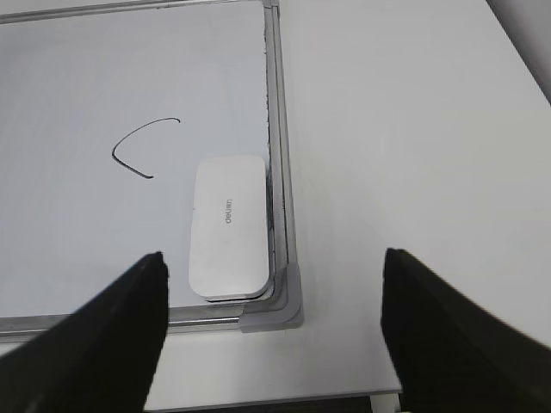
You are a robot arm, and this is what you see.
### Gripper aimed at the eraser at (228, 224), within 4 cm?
no

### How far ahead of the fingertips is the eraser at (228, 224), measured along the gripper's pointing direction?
approximately 19 cm

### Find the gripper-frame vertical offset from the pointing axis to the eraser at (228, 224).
down by 9 cm

